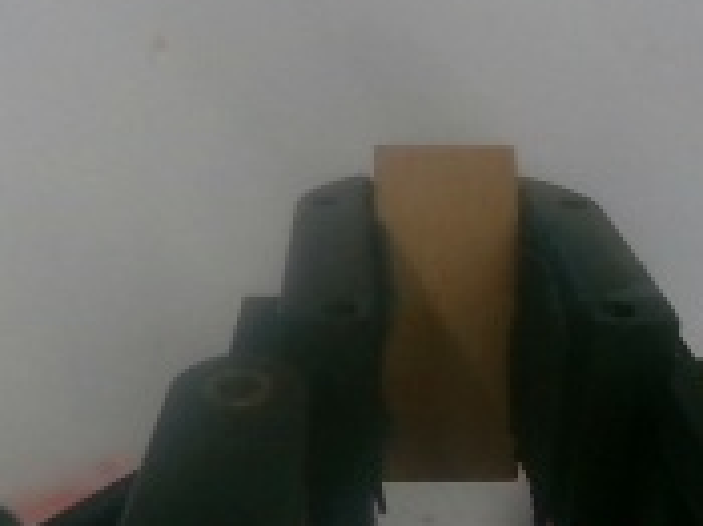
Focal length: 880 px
- Find a small tan wooden block. Give the pixel, then the depth in centimetres. Answer in JSON.
- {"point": [443, 307], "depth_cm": 9.8}
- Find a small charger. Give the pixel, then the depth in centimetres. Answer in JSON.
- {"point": null, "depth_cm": null}
